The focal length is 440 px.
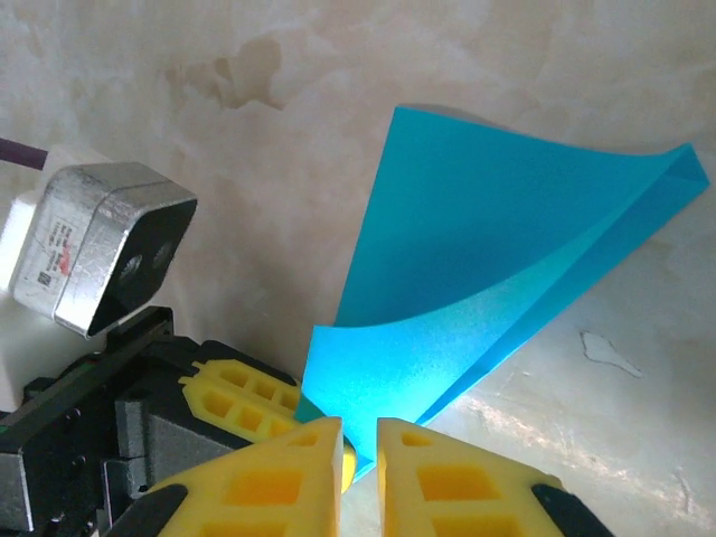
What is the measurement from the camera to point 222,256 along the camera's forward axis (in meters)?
0.199

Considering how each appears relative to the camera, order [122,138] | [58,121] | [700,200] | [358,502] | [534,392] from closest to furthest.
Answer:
1. [700,200]
2. [534,392]
3. [358,502]
4. [122,138]
5. [58,121]

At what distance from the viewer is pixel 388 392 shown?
135 millimetres

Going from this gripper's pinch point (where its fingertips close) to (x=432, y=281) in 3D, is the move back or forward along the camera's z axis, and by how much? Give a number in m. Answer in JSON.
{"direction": "forward", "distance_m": 0.045}

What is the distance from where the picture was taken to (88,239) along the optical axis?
4.51 inches

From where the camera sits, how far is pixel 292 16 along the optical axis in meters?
0.161

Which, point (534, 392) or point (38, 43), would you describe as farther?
point (38, 43)

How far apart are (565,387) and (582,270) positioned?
0.109 ft

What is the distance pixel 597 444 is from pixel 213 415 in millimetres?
112

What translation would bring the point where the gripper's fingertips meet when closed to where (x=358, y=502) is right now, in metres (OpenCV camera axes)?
(-0.001, 0.053, 0.075)

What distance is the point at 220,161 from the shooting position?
0.192m

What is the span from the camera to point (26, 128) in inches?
11.95

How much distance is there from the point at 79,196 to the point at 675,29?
14.9 centimetres

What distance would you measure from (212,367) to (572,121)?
0.453ft

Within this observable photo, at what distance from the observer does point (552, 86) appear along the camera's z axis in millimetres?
115

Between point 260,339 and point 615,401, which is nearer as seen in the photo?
point 615,401

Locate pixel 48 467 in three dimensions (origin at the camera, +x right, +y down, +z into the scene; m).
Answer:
(-0.080, 0.050, 0.112)

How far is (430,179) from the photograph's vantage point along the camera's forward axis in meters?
0.136

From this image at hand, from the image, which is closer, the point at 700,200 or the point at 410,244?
the point at 700,200

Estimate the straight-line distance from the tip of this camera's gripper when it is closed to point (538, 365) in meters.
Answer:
0.060

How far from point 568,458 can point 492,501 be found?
0.078m

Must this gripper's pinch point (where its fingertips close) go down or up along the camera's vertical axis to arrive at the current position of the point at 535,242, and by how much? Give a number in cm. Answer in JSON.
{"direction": "up", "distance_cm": 4.4}

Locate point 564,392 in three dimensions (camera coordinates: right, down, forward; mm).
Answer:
(57, 33, 122)

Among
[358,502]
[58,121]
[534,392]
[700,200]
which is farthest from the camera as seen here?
[58,121]

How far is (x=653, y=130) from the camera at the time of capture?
0.104 meters

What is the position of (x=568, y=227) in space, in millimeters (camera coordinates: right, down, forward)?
(54, -12, 113)

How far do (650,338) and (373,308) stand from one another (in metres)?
0.082
